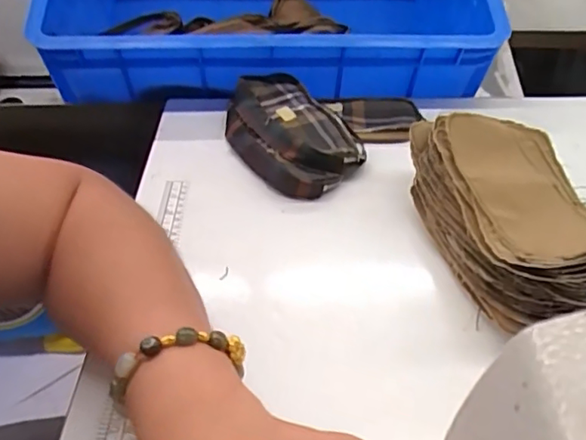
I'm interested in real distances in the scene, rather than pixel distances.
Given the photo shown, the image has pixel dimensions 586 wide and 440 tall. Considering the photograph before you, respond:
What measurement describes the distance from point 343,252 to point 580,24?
692 millimetres

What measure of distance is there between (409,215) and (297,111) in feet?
0.567

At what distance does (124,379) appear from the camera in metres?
0.282

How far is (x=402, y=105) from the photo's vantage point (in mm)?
619

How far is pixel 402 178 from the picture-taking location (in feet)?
1.750

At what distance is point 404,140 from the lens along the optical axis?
58.7 centimetres

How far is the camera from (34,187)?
1.167ft

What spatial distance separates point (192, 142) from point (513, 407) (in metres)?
0.513

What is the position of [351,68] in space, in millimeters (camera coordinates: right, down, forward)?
(67, -173, 649)

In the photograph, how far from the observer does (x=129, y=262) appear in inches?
13.10

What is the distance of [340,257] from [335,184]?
84 millimetres

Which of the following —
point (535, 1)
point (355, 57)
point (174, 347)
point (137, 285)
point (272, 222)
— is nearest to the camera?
point (174, 347)

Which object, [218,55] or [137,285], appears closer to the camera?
[137,285]

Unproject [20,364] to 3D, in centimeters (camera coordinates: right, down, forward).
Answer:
(-38.2, 20.3, 79.8)

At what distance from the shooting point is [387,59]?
641 millimetres

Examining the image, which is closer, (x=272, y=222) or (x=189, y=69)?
(x=272, y=222)

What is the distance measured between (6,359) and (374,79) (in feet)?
2.062

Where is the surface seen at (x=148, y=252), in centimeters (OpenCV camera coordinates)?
(-8.8, 1.9, 34.5)

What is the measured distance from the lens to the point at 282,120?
22.55 inches

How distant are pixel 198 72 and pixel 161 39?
58 millimetres

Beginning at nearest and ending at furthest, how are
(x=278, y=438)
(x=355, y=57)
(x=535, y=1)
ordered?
(x=278, y=438) < (x=355, y=57) < (x=535, y=1)

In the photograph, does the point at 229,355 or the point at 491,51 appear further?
the point at 491,51

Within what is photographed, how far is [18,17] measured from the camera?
2.888 feet
